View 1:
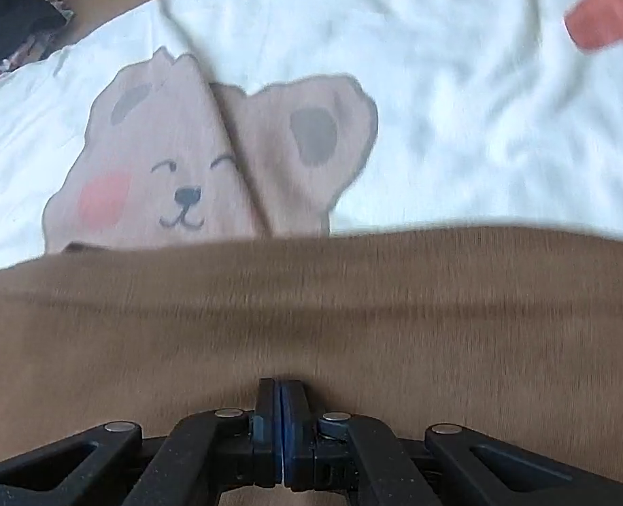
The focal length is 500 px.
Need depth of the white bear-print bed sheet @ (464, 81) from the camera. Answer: 21.4 cm
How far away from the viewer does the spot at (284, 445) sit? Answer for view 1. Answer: 10.1 cm
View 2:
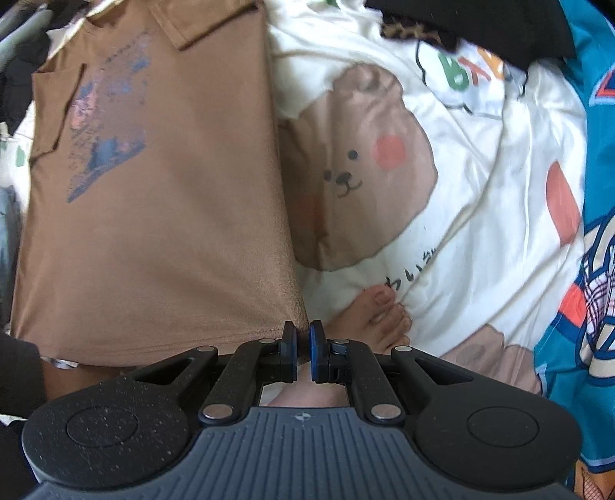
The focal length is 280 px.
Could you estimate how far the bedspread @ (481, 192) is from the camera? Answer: 25.9 cm
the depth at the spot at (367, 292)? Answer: 29.3 cm
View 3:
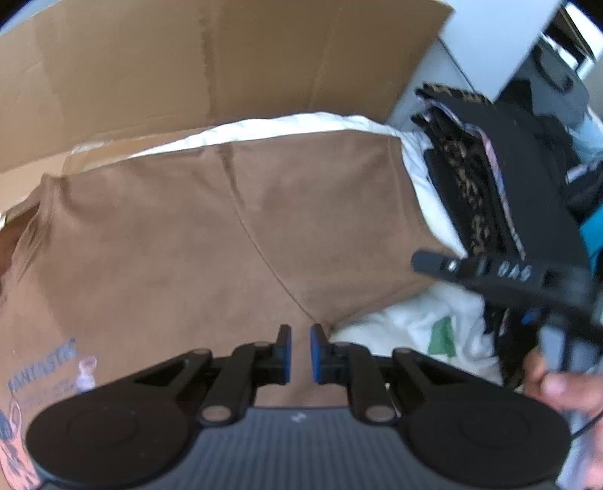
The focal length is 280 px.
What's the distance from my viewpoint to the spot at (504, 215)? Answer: 19.9 cm
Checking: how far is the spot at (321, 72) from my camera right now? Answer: 25.8 cm
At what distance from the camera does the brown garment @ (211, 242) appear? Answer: 23.6 cm
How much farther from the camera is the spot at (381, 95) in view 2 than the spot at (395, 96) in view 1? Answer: 4.9 cm
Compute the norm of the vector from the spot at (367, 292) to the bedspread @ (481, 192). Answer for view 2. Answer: 16.8 cm
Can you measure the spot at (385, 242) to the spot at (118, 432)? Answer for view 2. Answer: 28.8 cm
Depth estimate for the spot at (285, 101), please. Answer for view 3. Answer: 29.6 cm
